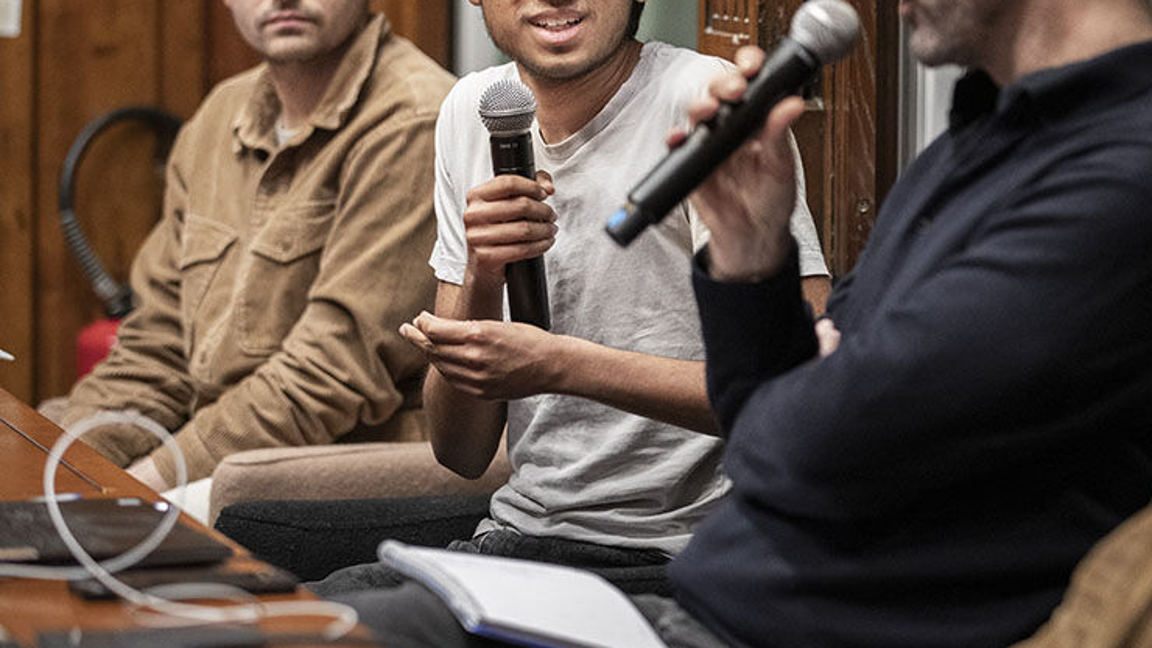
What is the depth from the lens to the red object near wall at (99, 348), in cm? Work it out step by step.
Opposite edges: (108, 317), (75, 380)
Real span parallel to the image plane: about 7.6 cm
Span in pixels = sqrt((108 - 75)^2 + (380 - 317)^2) = 71 px
Focal length: about 6700 px
Depth = focal length * real span / span in pixels = 6700 * 7.6 / 71 = 717.2 cm
